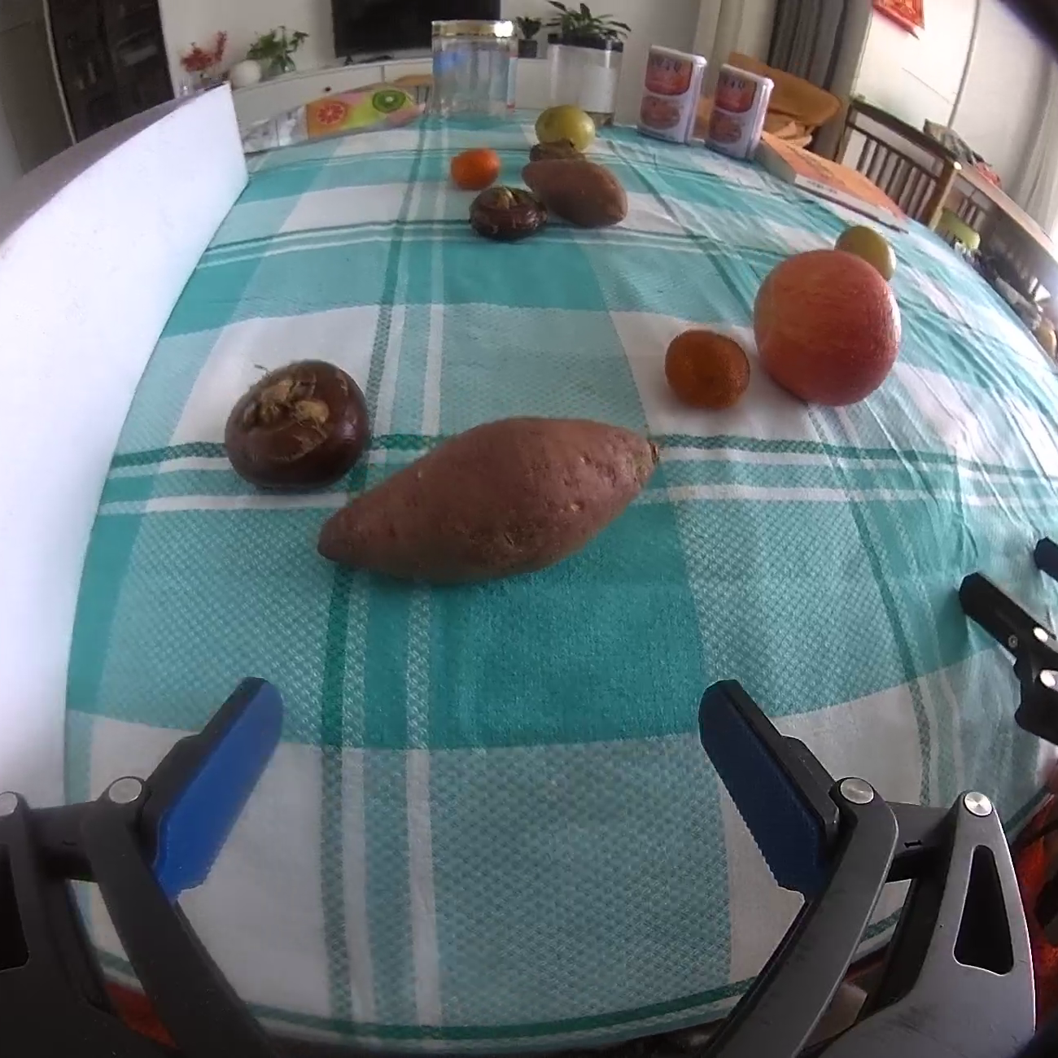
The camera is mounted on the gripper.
Question: Which way could the chestnut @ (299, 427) slide in the image and risk hitting the sweet potato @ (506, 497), left or right? Format: JSON
Answer: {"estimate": "right"}

Question: Moving a pointer rightward across the image, is the chestnut reached after the sweet potato? Format: JSON
Answer: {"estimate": "no"}

